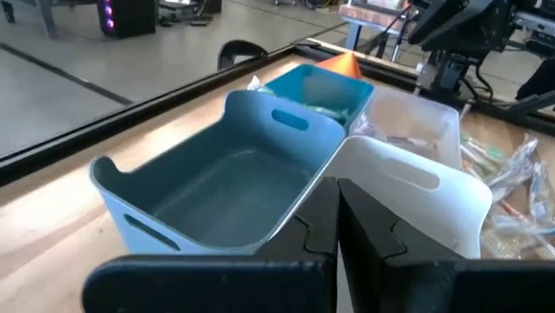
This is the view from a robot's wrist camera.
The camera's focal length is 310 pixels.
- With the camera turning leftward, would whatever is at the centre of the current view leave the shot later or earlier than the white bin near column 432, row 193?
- Later.
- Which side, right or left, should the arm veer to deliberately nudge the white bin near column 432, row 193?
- Right.
